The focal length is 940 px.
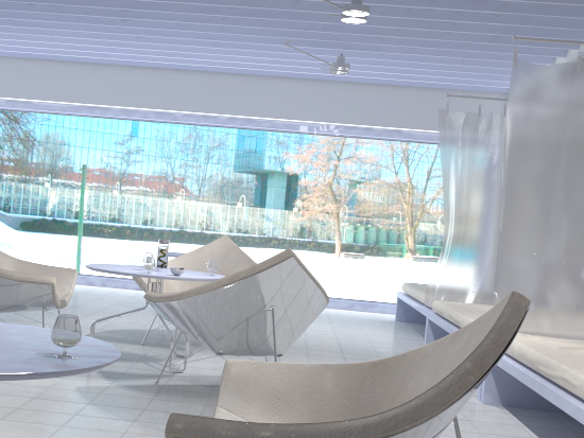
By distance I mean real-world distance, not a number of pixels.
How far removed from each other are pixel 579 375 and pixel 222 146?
8.71m

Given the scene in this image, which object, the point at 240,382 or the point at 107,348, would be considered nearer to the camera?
the point at 107,348

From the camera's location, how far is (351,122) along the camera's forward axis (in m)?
10.2

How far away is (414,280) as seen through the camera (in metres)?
12.0

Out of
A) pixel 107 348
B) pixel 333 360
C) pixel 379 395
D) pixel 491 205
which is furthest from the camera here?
pixel 491 205

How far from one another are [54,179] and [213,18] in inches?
198

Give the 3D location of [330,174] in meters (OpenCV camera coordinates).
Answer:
(0.48, -0.56, 11.99)

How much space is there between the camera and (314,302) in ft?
15.1

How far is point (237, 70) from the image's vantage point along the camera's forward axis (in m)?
10.2

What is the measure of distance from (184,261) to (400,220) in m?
5.79

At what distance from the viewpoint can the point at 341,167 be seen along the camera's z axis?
12.0 metres

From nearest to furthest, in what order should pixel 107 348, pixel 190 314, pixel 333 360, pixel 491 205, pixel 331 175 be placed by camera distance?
pixel 107 348 < pixel 190 314 < pixel 333 360 < pixel 491 205 < pixel 331 175

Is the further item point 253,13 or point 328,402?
point 253,13

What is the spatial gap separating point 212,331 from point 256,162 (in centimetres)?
764

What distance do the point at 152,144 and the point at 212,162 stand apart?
813mm

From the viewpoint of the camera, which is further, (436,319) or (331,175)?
(331,175)

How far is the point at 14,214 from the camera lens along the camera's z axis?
12000 mm

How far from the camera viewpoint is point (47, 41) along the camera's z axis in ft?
30.0

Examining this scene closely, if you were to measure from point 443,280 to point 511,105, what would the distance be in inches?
96.2

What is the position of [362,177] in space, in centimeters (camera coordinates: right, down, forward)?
(88, -52, 1200)

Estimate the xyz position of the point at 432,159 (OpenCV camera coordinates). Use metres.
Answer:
(1.74, -0.74, 11.99)

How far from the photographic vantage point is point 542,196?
520 centimetres

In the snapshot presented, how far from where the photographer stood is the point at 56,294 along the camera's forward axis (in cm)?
517
